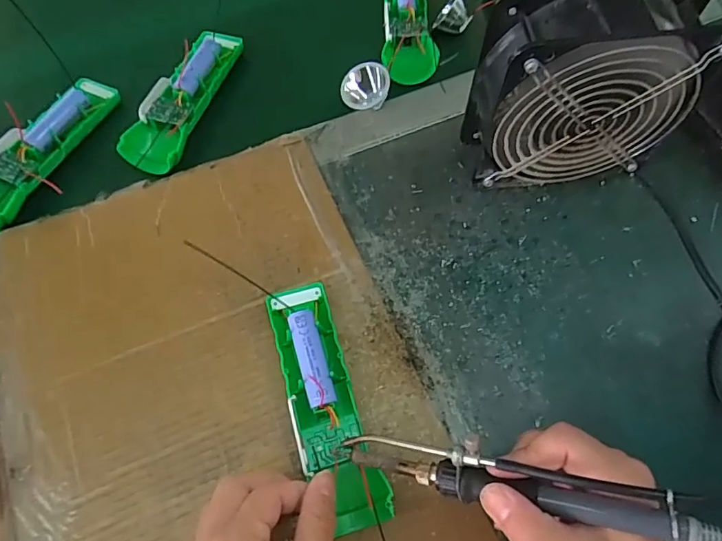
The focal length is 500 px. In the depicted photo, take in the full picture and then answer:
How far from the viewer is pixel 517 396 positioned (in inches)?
13.79

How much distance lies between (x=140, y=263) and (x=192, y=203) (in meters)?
0.060

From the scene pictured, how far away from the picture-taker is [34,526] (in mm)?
308

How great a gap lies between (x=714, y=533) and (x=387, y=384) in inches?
7.54

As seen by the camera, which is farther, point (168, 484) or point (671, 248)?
point (671, 248)

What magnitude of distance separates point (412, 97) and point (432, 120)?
3.0 cm

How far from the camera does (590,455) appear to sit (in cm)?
24.5

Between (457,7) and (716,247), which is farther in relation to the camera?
(457,7)

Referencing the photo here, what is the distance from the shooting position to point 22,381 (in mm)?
343

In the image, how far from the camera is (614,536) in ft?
0.778

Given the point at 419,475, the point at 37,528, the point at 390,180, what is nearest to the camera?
the point at 419,475

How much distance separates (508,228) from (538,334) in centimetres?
8.6

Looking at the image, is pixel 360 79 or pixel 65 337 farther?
pixel 360 79

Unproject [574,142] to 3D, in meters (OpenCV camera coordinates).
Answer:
(0.152, -0.091, 0.354)

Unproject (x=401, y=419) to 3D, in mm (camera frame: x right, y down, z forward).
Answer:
(28, 100, 338)

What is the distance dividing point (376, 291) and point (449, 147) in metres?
0.142

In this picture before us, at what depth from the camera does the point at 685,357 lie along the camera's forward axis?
1.158ft

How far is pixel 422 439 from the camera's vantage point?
1.093 feet

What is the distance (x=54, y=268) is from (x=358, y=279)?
0.225m

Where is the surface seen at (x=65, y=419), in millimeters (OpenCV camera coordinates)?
(-195, 99, 337)

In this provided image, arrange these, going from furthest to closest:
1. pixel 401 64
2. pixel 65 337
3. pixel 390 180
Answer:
1. pixel 401 64
2. pixel 390 180
3. pixel 65 337

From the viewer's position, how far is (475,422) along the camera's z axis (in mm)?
343

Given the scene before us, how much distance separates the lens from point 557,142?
351 millimetres
